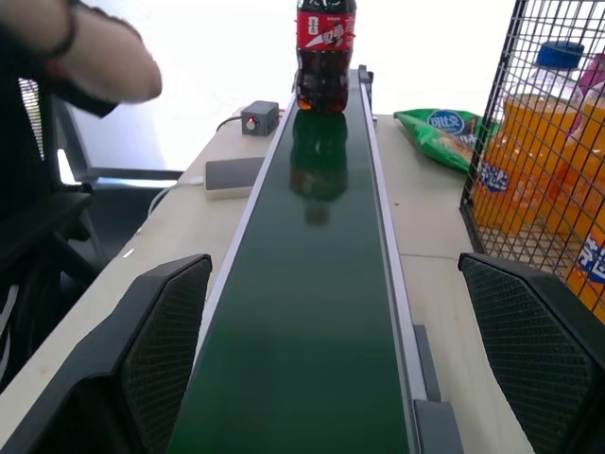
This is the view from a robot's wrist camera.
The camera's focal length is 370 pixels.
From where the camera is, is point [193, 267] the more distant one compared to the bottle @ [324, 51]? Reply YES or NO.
NO

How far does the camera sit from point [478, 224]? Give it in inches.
13.9 inches

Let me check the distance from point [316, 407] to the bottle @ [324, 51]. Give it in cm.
34.3 centimetres

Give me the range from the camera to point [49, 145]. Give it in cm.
70.5 centimetres

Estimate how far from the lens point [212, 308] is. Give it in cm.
17.6 centimetres

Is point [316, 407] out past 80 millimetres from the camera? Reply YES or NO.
YES

